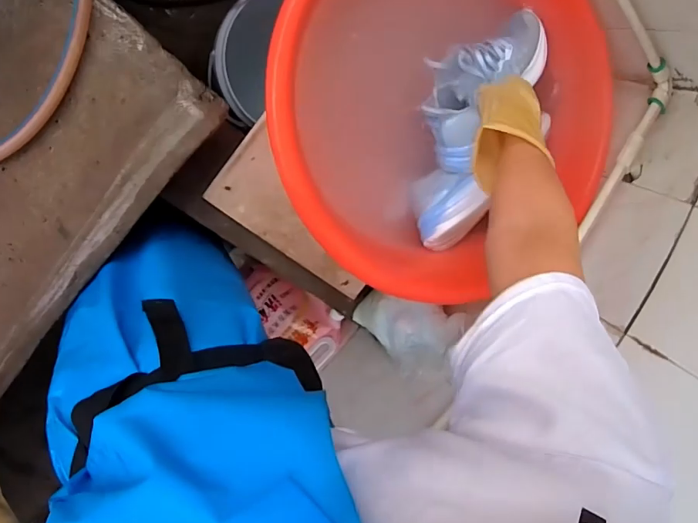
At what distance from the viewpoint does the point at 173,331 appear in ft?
1.303

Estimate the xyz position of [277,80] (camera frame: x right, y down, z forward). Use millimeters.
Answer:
(-72, -188, 466)

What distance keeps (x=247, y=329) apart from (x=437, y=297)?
0.899 feet

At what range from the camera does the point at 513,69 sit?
61.1 cm

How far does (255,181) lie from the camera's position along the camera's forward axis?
2.139 ft

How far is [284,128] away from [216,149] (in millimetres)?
193

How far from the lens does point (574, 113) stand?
2.198 feet

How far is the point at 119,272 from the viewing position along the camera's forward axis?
20.35 inches

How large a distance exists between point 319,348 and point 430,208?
423mm

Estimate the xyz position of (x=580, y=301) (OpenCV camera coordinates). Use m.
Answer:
(0.140, 0.029, 0.263)

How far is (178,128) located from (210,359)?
0.927 ft

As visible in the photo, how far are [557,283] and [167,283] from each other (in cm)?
40.0

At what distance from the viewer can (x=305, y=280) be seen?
76.9cm

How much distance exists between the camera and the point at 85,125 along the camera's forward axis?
47.9cm

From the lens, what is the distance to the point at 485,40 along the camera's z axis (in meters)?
0.624

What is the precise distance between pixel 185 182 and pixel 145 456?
49.1cm

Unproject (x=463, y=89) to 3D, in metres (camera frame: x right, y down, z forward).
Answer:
(0.170, -0.235, 0.631)

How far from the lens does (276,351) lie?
19.77 inches
